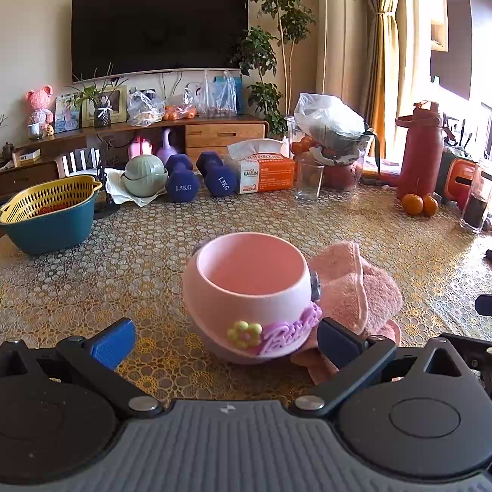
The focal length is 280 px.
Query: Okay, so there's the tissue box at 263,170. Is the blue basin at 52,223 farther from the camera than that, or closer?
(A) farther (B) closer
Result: B
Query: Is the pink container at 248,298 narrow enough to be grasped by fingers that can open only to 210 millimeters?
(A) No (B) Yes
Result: B
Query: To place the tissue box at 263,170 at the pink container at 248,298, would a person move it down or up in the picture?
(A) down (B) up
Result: A
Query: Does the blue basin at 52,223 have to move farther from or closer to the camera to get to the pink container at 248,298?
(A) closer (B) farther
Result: A
